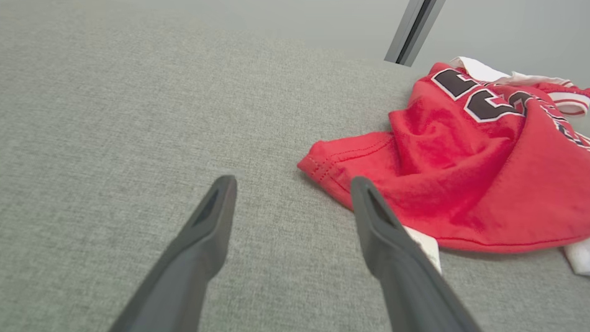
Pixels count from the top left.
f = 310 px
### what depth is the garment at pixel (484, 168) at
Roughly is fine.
19 cm, roughly.

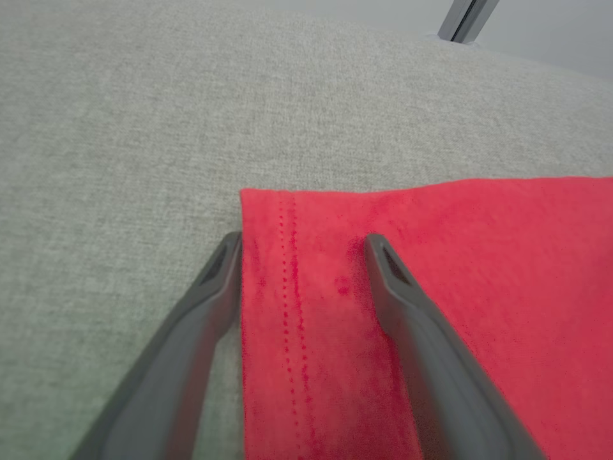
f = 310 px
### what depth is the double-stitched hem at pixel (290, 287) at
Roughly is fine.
10 cm, roughly.

